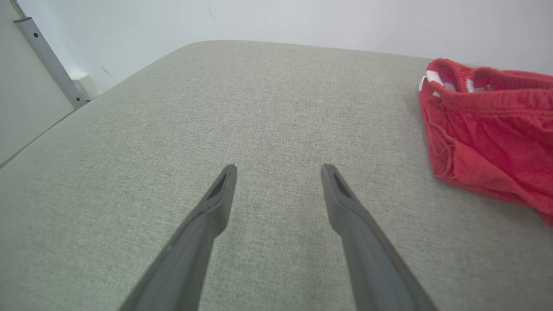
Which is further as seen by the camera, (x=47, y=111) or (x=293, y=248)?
(x=47, y=111)

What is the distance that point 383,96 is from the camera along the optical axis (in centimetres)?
24.0

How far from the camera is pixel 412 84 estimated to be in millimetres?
262

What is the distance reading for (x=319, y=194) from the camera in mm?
163

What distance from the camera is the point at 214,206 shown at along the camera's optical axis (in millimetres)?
81

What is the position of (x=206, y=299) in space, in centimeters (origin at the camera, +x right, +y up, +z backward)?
(-4.2, -8.0, -12.3)

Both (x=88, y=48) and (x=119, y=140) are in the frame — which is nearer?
(x=119, y=140)

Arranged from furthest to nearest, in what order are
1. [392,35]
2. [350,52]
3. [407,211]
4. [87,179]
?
[392,35] > [350,52] > [87,179] > [407,211]

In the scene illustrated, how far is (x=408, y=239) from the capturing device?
0.142 m

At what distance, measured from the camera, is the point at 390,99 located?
235mm

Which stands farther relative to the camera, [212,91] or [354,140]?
[212,91]

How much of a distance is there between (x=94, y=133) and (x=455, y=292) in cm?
34.3

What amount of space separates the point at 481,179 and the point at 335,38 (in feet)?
1.689

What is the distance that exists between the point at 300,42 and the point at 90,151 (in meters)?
0.535

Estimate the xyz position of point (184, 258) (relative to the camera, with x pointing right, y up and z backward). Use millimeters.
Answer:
(-28, -28, -63)

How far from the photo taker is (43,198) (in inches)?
6.70

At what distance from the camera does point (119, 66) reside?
692mm

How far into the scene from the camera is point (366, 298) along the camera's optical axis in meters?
0.062

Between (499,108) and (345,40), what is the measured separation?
1.601 ft

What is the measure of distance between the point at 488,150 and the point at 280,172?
15.7cm

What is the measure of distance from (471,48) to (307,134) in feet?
1.901

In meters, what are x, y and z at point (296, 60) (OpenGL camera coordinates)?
(0.031, 0.161, -0.319)

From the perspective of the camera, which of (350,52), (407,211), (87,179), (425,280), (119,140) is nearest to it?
(425,280)
